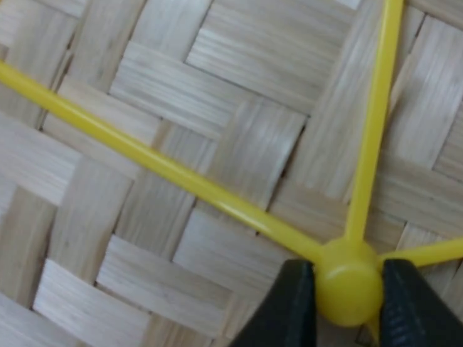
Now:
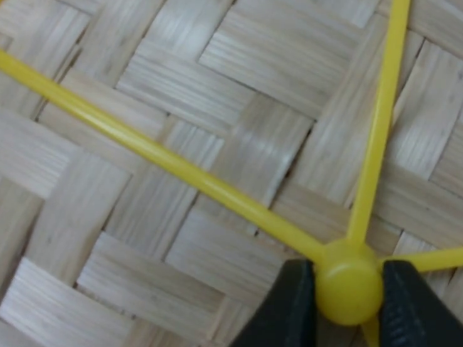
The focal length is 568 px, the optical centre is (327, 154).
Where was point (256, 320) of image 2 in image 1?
on the gripper
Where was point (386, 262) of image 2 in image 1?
on the gripper
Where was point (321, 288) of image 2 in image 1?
on the gripper
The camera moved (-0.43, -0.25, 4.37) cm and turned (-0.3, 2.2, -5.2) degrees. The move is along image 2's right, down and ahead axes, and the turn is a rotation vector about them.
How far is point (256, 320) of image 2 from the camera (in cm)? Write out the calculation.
Match in image 1: it moves with the camera, so can't triangulate
Depth: about 9.0 cm
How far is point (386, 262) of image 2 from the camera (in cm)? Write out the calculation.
Match in image 1: it moves with the camera, so can't triangulate
Depth: about 11.2 cm
